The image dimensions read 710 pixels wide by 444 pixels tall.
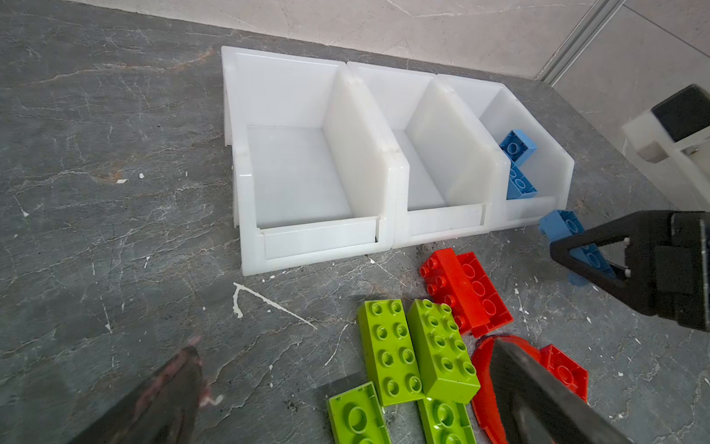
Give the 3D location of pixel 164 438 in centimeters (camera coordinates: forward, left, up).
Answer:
(8.7, 5.4, -5.7)

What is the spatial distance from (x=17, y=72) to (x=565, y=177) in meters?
0.567

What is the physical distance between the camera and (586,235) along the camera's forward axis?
24.8 centimetres

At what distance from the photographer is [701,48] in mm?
534

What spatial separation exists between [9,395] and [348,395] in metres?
0.182

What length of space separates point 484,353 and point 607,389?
0.131 metres

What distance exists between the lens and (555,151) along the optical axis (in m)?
0.348

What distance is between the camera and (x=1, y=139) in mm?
225

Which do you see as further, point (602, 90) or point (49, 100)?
point (602, 90)

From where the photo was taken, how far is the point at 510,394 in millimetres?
88

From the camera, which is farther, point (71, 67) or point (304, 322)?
point (71, 67)

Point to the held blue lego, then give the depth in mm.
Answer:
(566, 228), 274 mm

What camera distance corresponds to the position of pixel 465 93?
1.248 feet

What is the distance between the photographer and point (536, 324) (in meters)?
0.298

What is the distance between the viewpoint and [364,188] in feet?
0.874

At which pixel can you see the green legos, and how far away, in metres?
[389, 350], 0.216 metres

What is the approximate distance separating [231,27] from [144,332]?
427mm

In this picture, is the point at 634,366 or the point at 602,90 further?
the point at 602,90

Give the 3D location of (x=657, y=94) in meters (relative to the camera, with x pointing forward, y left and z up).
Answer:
(0.595, -0.614, 0.244)
